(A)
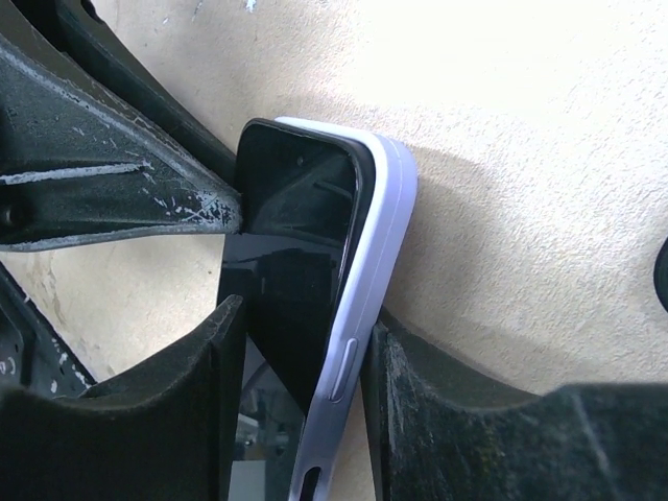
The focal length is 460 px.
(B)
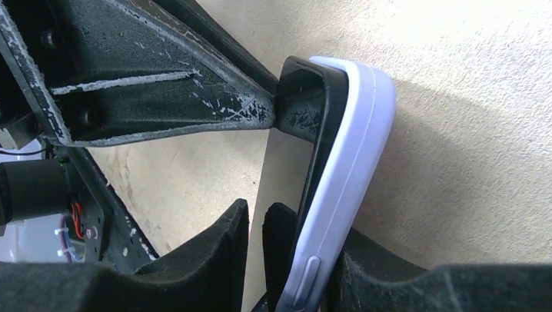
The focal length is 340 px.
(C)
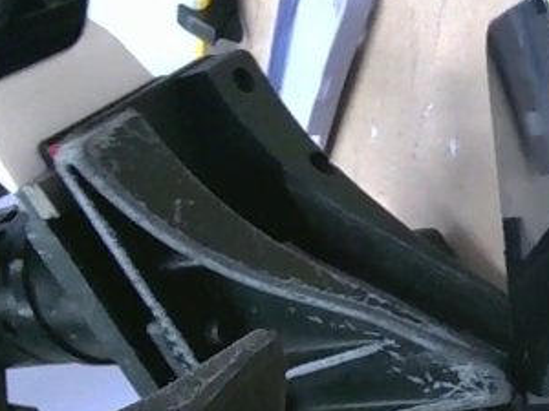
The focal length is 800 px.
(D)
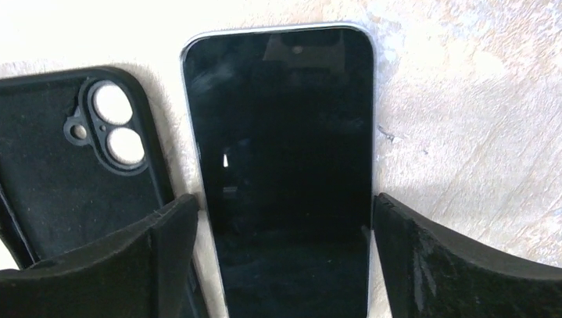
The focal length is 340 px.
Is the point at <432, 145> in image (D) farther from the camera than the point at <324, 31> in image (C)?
No.
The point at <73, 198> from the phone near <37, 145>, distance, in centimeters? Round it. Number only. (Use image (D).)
3
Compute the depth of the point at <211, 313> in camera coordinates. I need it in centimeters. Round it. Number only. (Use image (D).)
18
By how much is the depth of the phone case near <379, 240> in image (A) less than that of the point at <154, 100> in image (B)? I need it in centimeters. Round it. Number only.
3
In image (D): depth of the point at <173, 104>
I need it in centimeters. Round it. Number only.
14
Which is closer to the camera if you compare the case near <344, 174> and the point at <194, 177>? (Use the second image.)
case near <344, 174>
